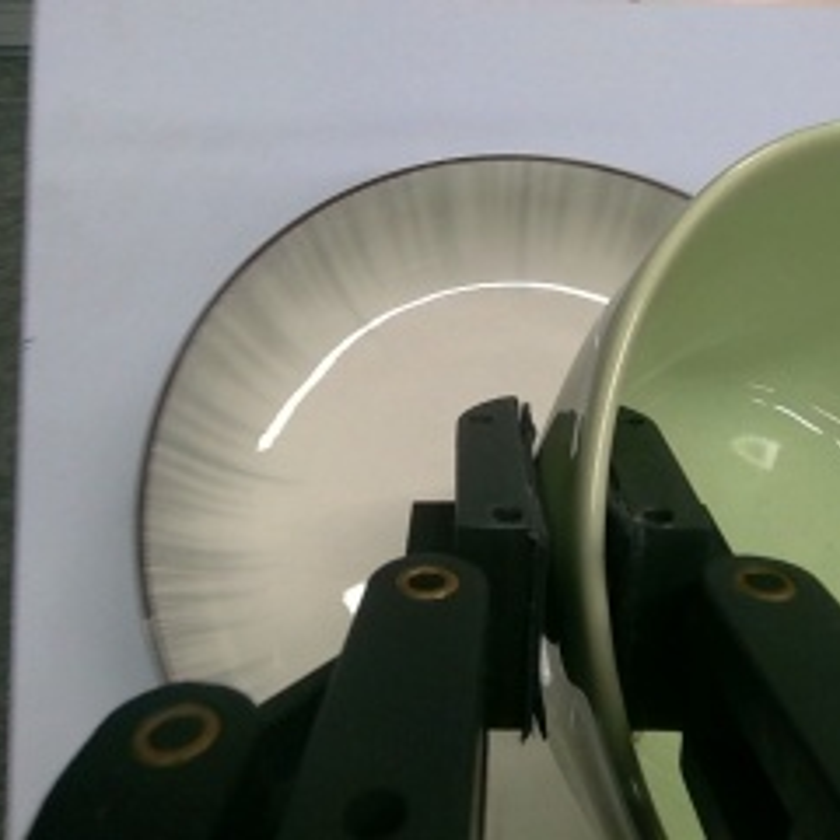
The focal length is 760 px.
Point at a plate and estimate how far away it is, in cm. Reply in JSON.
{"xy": [414, 306], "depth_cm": 20.0}
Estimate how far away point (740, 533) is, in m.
0.154
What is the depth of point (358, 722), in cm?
5.5
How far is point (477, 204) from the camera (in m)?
0.200
